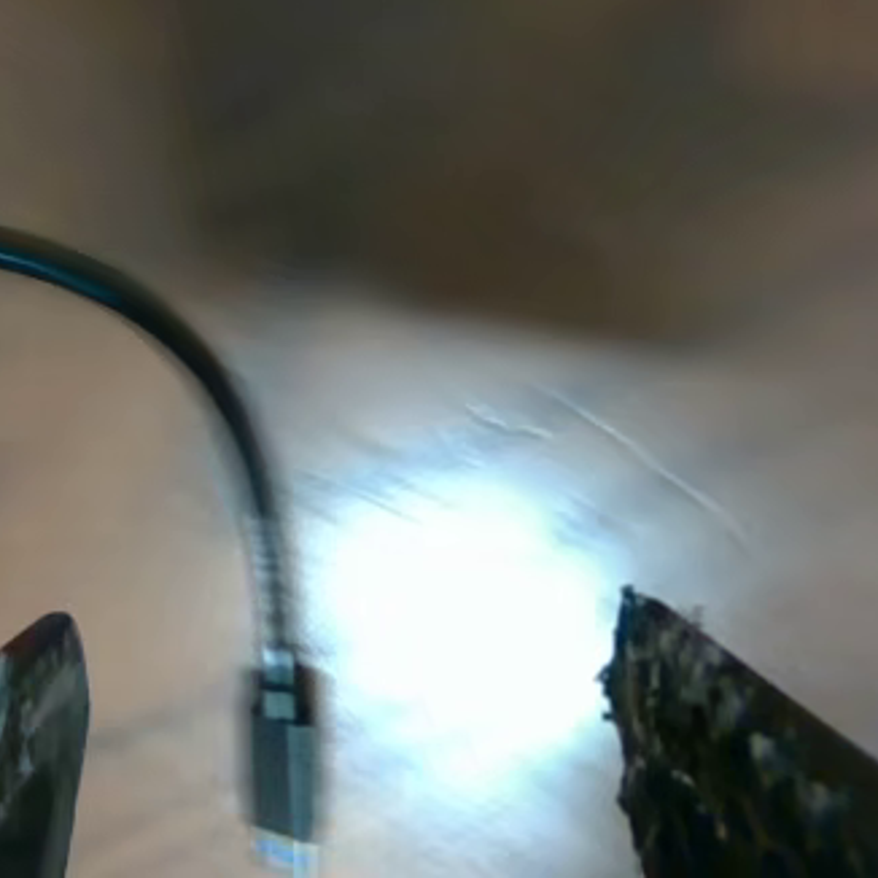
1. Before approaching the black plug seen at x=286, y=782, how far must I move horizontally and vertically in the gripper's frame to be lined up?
Shift 9 millimeters left and 72 millimeters down.
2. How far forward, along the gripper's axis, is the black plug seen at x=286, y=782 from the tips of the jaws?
About 53 millimeters, forward only.
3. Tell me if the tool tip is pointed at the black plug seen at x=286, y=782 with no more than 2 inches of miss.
no
